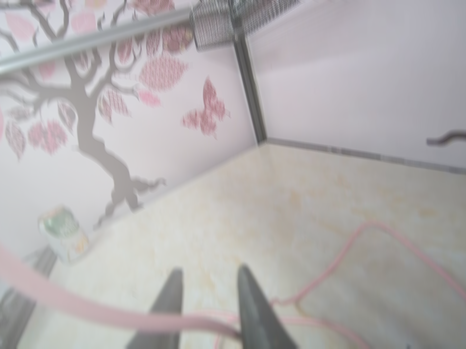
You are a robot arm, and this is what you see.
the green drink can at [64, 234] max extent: 12.2cm.
